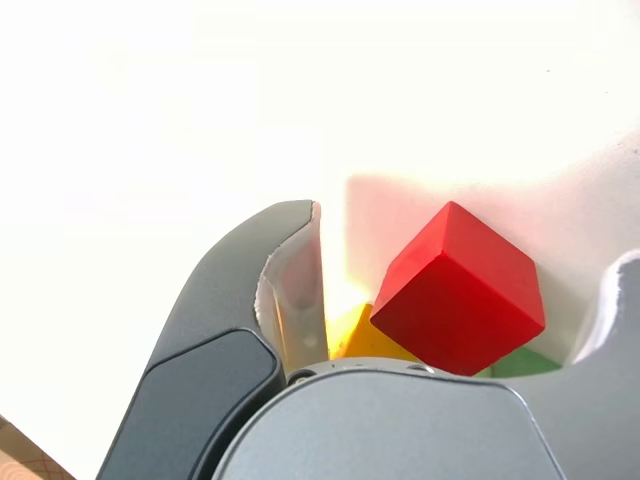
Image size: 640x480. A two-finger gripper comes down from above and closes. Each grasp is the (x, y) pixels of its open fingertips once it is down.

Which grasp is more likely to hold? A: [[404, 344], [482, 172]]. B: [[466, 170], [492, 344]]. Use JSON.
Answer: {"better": "B", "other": "blocked"}

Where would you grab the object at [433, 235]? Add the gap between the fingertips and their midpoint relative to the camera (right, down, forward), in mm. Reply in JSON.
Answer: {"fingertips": [[367, 207], [556, 338]], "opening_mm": 89, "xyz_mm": [56, 12, 151]}

